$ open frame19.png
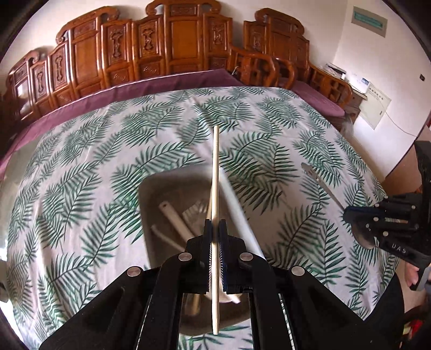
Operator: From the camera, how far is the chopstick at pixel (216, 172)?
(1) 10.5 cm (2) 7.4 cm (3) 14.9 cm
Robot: (3)
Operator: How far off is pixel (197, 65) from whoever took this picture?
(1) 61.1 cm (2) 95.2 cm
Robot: (2)
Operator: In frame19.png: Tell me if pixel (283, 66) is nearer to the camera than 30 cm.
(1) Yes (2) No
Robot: (2)
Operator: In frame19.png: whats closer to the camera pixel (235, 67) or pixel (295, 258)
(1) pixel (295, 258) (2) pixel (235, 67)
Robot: (1)
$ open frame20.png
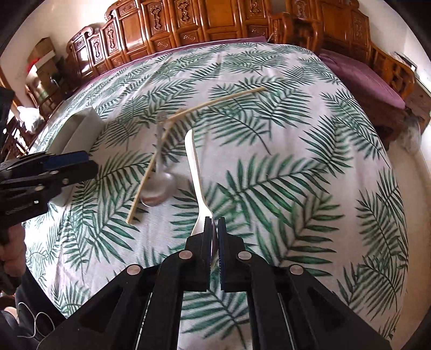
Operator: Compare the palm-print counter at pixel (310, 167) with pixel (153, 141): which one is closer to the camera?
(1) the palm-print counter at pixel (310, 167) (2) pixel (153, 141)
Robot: (1)
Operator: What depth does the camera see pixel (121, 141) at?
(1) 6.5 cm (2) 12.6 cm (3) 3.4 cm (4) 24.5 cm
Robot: (4)
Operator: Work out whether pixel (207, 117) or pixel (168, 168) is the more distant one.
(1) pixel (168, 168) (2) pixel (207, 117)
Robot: (2)
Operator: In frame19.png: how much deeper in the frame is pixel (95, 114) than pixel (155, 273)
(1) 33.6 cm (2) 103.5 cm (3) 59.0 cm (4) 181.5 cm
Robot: (1)
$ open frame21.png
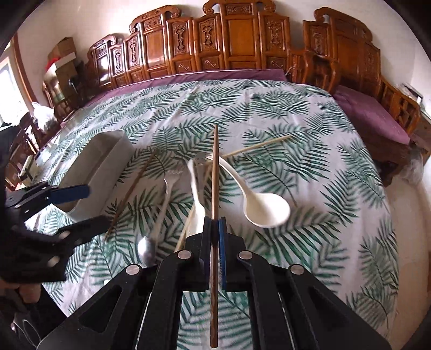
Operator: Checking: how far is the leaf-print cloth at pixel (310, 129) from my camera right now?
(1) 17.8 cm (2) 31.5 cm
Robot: (2)
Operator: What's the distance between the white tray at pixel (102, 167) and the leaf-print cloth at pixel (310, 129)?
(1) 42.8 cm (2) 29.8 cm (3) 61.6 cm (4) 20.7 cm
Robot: (1)
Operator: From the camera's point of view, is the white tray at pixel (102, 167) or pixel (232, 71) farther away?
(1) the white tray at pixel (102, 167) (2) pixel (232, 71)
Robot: (2)
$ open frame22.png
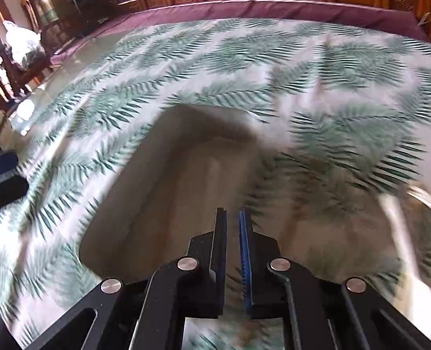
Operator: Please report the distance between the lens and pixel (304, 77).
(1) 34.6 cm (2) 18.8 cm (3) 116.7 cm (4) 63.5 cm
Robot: (1)
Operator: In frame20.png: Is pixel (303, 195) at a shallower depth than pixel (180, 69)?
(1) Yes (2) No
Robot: (1)
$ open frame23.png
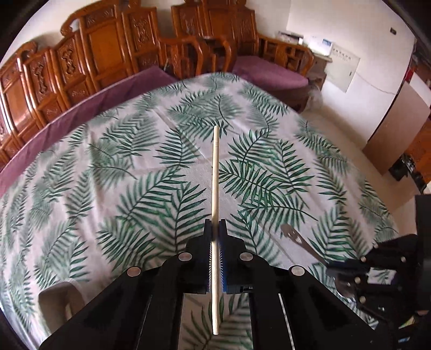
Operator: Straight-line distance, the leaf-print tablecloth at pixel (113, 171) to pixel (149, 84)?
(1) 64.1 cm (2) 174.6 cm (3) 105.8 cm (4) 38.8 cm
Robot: (1)
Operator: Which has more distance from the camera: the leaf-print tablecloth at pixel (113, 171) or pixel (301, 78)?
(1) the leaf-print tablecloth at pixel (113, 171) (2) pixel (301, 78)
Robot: (2)
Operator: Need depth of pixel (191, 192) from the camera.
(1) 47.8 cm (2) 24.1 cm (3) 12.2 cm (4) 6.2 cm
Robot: (2)
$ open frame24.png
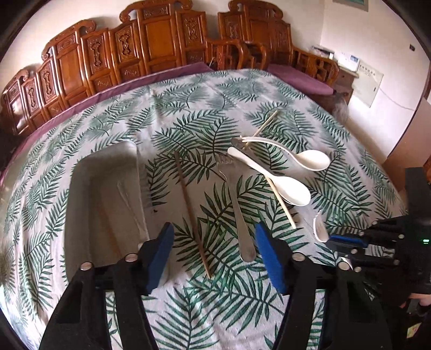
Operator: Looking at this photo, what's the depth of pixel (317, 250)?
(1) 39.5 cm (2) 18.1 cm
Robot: (2)
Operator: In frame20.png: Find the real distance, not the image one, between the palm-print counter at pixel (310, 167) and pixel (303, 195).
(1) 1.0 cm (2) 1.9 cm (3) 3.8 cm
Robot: (3)
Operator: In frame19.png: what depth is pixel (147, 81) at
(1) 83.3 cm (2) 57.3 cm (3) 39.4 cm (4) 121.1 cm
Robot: (1)
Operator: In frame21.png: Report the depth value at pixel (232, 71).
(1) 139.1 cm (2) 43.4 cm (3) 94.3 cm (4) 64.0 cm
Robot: (3)
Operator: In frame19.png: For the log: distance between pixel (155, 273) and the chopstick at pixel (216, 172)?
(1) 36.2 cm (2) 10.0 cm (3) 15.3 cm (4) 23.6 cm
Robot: (2)
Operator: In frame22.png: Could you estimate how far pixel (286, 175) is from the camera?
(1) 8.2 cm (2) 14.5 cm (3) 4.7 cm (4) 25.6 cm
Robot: (4)
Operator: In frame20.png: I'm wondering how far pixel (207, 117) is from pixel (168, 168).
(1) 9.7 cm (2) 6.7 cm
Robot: (1)
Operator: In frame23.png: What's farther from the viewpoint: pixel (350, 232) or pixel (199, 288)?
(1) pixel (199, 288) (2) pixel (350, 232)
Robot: (2)
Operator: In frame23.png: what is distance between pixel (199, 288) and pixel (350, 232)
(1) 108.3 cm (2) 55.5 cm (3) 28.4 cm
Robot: (3)
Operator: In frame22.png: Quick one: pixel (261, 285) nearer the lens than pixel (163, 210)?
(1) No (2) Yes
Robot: (2)
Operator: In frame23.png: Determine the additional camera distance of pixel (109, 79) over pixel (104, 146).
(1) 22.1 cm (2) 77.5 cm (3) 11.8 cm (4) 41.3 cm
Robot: (4)
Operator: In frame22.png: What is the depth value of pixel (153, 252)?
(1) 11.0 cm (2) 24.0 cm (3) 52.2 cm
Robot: (2)
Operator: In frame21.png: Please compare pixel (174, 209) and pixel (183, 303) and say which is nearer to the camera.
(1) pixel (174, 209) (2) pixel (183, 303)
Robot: (2)
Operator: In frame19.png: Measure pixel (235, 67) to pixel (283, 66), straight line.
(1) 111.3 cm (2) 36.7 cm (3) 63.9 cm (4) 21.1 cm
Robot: (2)
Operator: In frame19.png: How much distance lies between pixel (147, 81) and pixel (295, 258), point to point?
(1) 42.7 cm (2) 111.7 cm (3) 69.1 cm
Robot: (2)
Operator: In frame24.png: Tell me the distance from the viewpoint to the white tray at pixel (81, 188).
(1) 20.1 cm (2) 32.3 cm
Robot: (1)
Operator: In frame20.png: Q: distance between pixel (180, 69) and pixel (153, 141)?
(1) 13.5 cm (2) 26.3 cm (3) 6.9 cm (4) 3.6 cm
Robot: (2)
